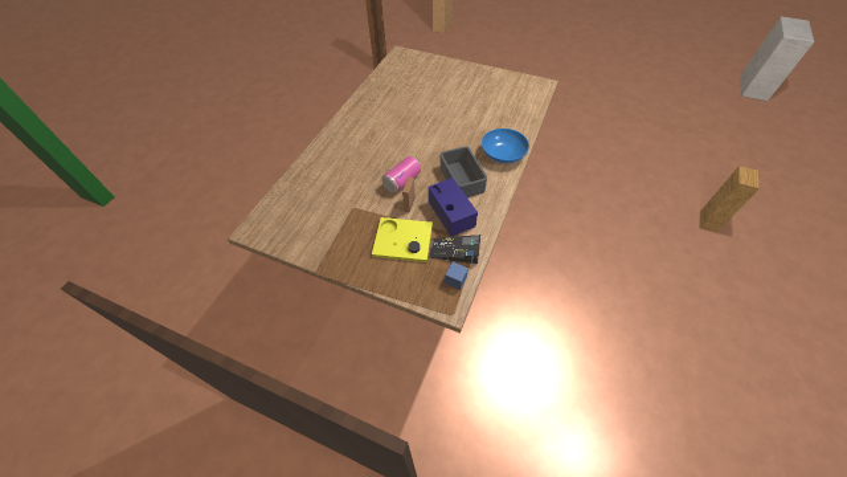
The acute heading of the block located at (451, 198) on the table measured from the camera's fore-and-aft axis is 24°.
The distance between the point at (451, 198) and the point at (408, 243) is 185 millimeters.
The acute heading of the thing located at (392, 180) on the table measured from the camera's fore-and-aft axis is 42°.
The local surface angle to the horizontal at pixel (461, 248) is 18°.
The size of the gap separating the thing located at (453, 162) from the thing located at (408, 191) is 121 millimeters.
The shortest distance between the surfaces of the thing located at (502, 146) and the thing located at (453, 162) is 48 millimeters.
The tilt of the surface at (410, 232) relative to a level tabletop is 0°.
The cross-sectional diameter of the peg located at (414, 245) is 34 millimeters.
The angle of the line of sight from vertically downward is 36°.
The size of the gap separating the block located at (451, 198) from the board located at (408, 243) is 29 millimeters.
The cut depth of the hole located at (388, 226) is 13 millimeters.
